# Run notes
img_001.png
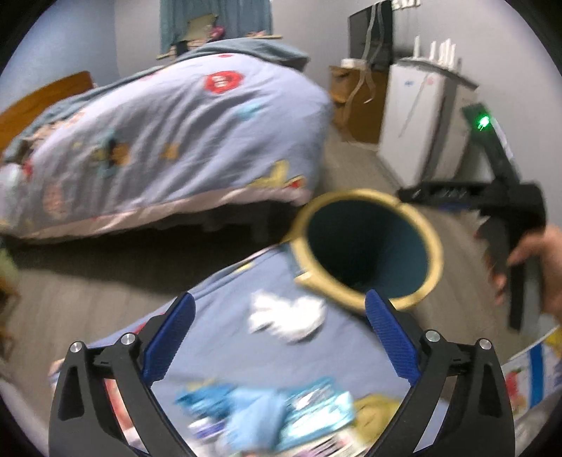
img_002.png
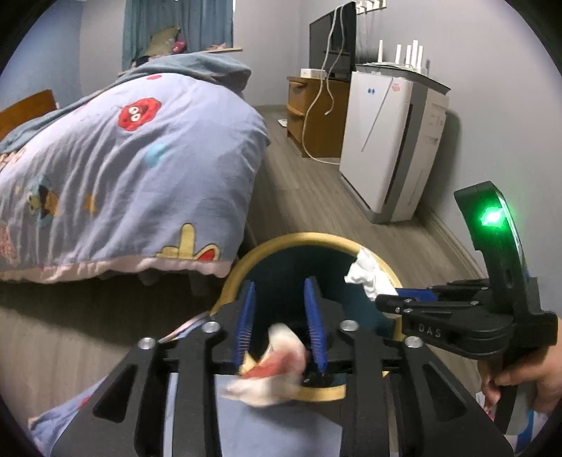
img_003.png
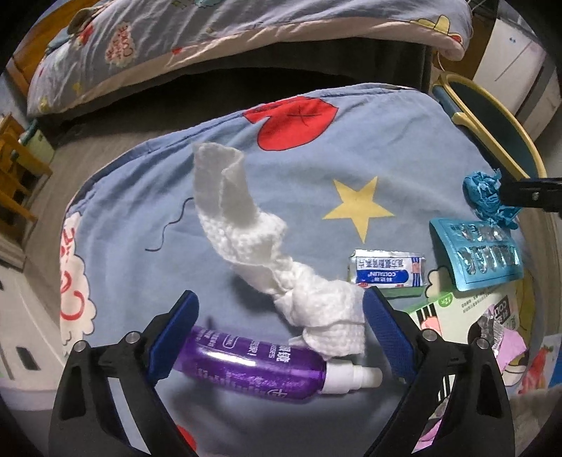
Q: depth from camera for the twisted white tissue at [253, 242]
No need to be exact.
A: 10 cm
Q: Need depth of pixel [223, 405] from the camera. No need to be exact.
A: 11 cm
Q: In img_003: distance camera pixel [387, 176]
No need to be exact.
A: 16 cm
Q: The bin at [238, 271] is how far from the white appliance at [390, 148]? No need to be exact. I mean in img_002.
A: 63 cm
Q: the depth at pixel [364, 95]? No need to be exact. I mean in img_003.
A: 20 cm
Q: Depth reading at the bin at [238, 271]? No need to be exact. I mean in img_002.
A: 30 cm
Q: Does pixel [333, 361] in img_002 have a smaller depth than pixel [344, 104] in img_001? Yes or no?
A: Yes
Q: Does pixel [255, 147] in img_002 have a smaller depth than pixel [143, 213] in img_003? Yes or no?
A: No
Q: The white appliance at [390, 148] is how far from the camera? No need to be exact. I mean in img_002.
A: 62 cm
